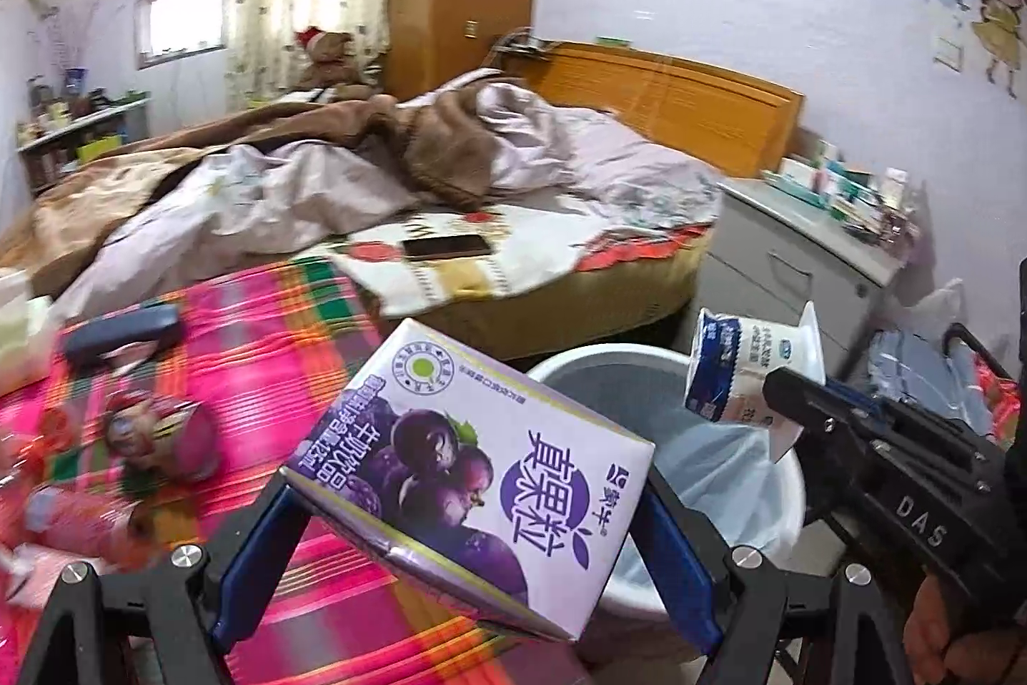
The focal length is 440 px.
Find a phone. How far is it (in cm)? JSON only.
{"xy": [457, 245], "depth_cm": 77.1}
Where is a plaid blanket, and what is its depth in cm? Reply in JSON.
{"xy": [357, 678], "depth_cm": 16.4}
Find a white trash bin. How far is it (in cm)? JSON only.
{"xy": [719, 467], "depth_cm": 33.4}
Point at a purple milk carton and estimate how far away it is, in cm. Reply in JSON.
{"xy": [480, 484], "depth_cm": 8.5}
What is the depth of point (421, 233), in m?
0.806
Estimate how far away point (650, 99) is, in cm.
116.7
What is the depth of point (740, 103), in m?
0.894
